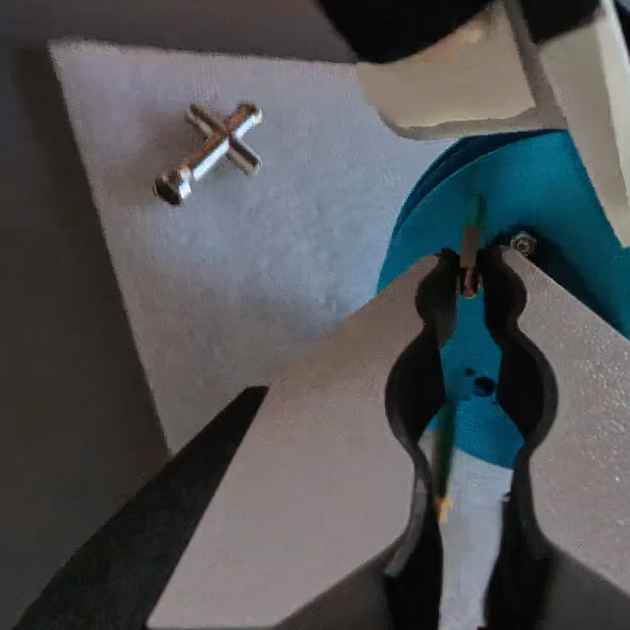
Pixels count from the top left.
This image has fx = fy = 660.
farther object (the spot at pixel (x=142, y=181) | the spot at pixel (x=565, y=157)) - The spot at pixel (x=142, y=181)
depth of the spot at pixel (x=189, y=607) - 3 inches
camera range to the spot at pixel (x=516, y=516) - 3 inches
